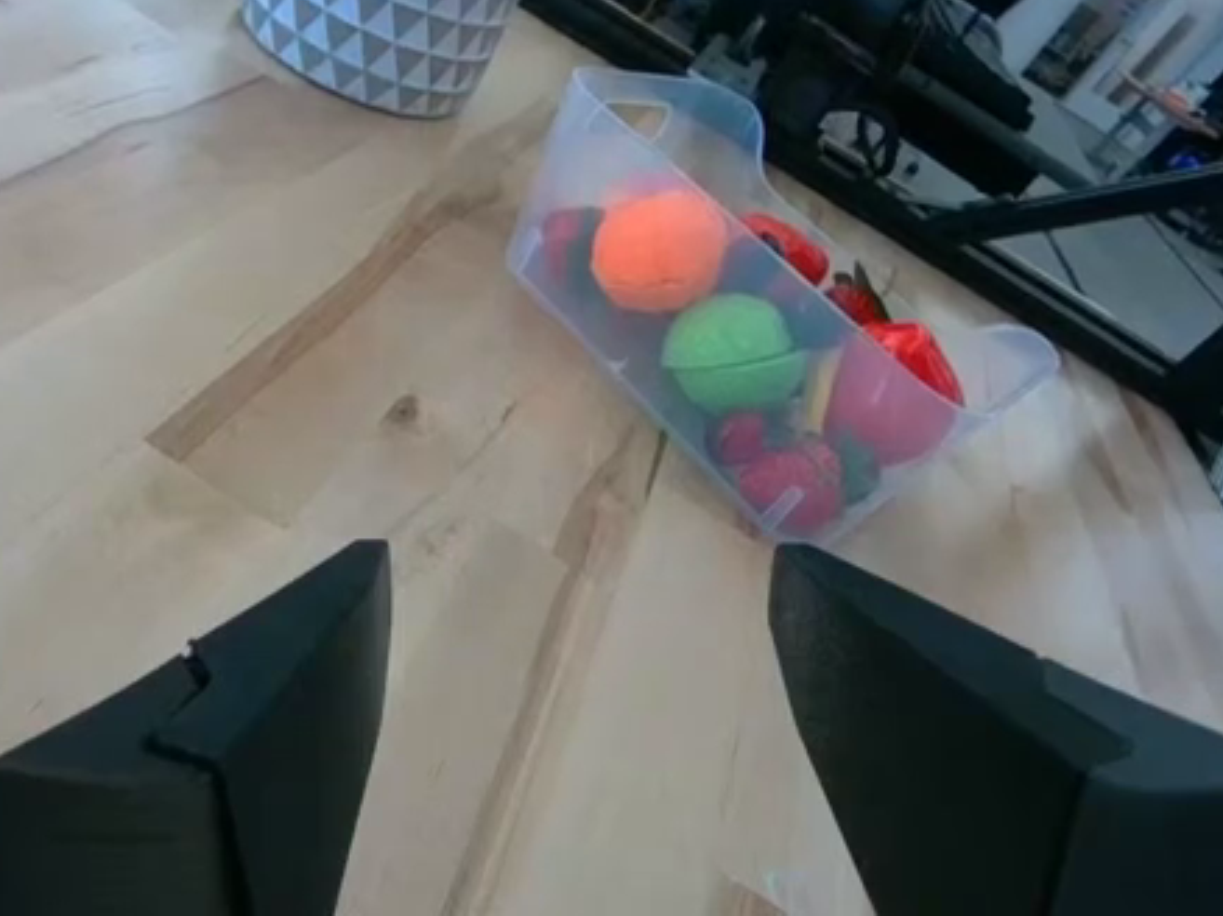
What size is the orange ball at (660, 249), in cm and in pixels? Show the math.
Physical size ≈ 4.6 cm
Opposite edges: (593, 249), (724, 249)
Apparent size = 724 - 593 = 131 px
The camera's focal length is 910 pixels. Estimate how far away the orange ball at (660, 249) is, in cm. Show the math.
Depth = focal length * physical size / apparent size = 910 * 4.6 / 131 = 32.0 cm
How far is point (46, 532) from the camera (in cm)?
17.4
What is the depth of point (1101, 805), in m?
0.056
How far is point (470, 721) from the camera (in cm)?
18.5
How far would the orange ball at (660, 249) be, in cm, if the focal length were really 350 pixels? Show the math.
Depth = focal length * physical size / apparent size = 350 * 4.6 / 131 = 12.3 cm
